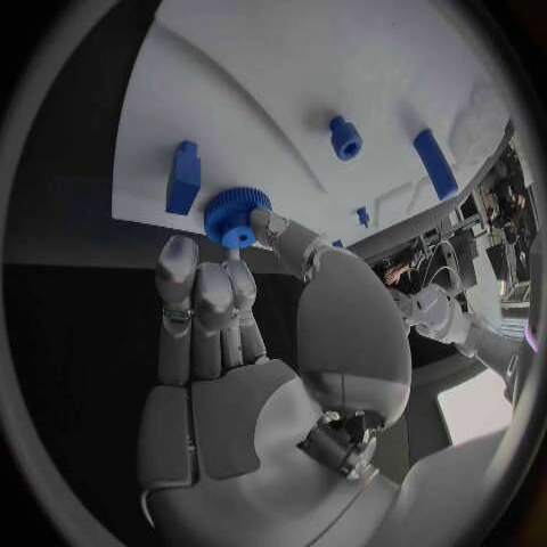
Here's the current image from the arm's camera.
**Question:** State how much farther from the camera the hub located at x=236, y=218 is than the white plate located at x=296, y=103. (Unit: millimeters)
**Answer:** Around 62 millimeters, I think.

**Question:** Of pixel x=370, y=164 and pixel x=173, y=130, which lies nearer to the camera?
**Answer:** That would be pixel x=173, y=130.

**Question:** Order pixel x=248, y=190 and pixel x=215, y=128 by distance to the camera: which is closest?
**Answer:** Pixel x=215, y=128 is closest.

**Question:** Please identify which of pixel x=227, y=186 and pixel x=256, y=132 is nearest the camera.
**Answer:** Pretty sure it's pixel x=256, y=132.

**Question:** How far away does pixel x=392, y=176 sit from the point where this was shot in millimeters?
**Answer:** I'd estimate 117 millimeters.

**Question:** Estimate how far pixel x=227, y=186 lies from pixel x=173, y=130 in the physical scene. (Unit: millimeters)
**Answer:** Roughly 50 millimeters in a straight line.

